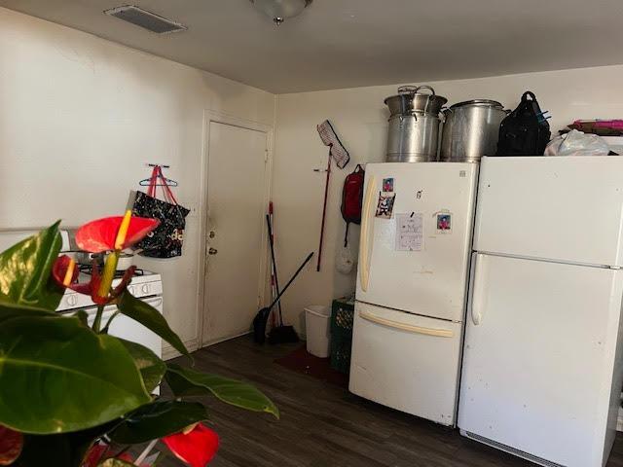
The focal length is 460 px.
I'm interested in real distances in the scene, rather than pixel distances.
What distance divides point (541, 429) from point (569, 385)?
294 millimetres

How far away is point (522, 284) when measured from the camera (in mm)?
2508

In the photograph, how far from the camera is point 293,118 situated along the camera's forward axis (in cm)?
436

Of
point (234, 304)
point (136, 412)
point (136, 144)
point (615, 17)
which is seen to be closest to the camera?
point (136, 412)

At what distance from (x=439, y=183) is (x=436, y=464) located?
5.22 ft

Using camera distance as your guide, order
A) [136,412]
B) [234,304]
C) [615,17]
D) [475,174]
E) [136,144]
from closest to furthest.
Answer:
[136,412]
[615,17]
[475,174]
[136,144]
[234,304]

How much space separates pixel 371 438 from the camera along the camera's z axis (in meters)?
2.77

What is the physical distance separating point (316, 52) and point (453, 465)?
8.55 feet

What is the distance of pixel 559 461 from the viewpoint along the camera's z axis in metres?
2.43

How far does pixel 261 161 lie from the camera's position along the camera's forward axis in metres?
4.40

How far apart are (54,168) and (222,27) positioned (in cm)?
137

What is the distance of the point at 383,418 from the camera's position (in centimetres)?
301

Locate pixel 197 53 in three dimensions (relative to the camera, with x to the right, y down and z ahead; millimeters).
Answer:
(-807, -1267, 3260)

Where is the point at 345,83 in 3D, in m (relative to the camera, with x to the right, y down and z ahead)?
(0.28, -1.24, 3.81)

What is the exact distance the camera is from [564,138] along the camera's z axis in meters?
2.51

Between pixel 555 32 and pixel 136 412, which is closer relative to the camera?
pixel 136 412

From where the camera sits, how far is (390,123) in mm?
3242

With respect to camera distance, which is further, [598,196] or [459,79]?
[459,79]

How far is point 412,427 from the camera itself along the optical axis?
2.92 m

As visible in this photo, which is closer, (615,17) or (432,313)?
(615,17)

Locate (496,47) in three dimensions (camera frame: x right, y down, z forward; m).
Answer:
(1.09, -1.09, 2.71)

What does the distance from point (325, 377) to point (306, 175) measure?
1809mm

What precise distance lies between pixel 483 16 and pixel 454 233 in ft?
3.82
